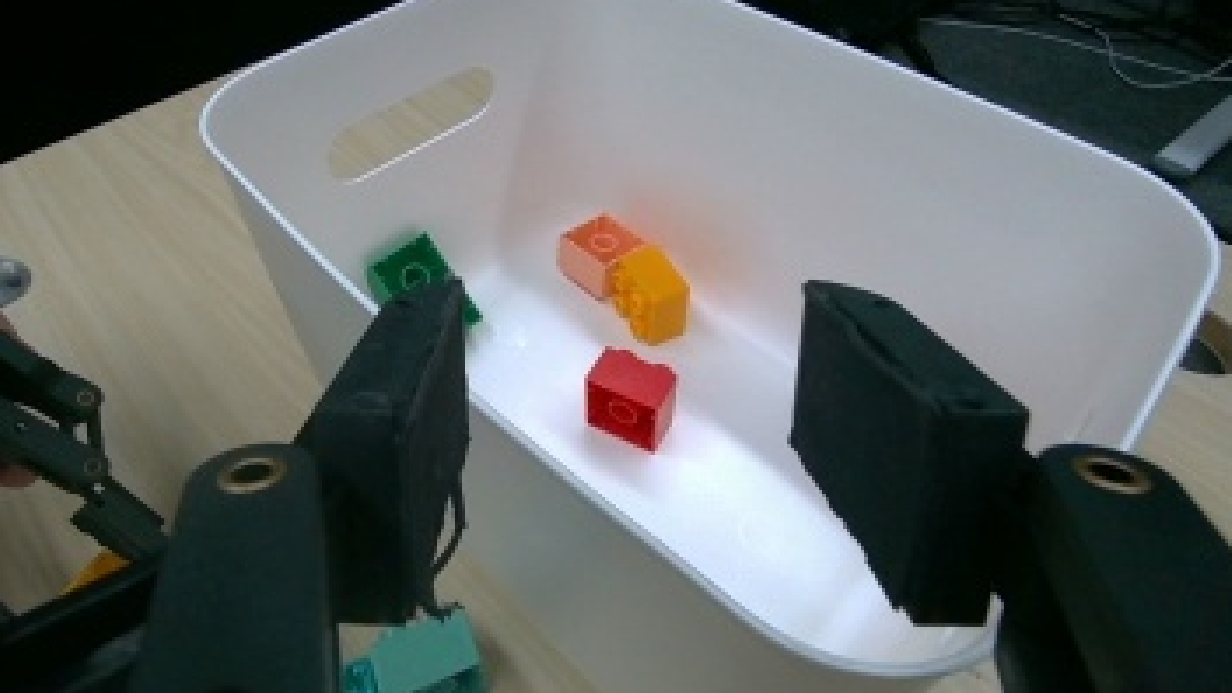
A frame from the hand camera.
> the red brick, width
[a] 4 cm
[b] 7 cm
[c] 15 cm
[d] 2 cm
a
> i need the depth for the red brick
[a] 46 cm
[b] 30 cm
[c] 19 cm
b
